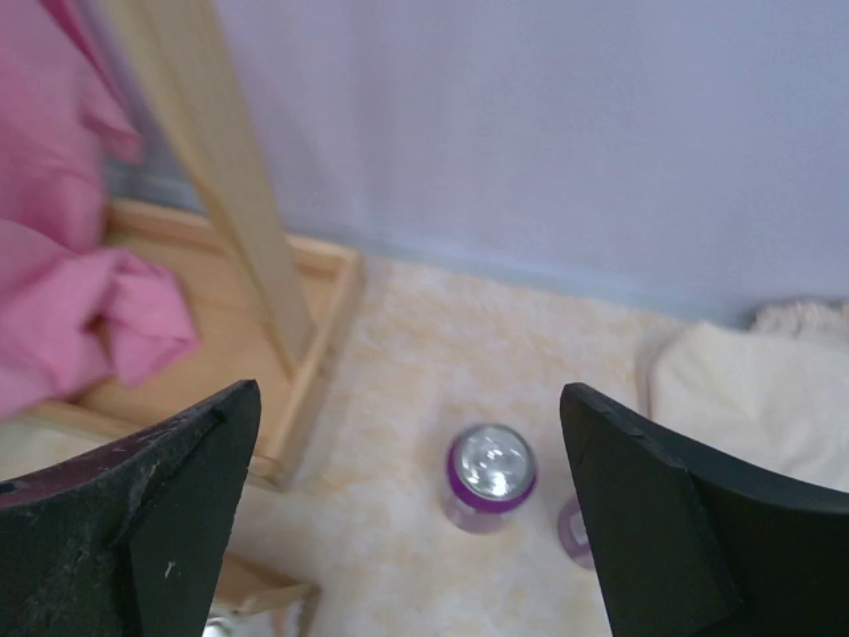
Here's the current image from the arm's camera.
I need the distance between the fingertips and the purple can. (Unit: cm) Write numbers in words.
=> twenty-two centimetres
